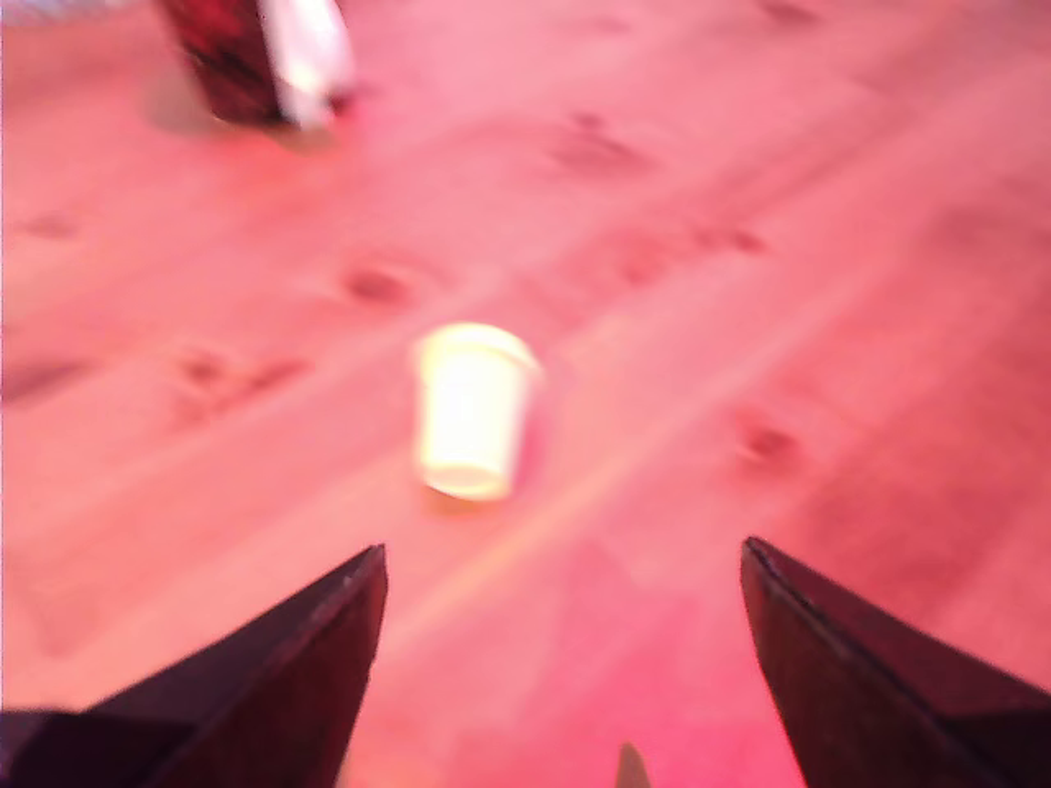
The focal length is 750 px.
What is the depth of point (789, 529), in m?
0.21
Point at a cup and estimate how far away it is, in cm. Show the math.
Location: (480, 373)
Endpoints: (478, 324), (478, 499)
Size in pixels = 499 - 324 = 175 px
True size ≈ 5.0 cm
Distance = focal length * true size / size in pixels = 750 * 5.0 / 175 = 21.4 cm
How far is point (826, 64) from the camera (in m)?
0.40
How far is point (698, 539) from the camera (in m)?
0.21
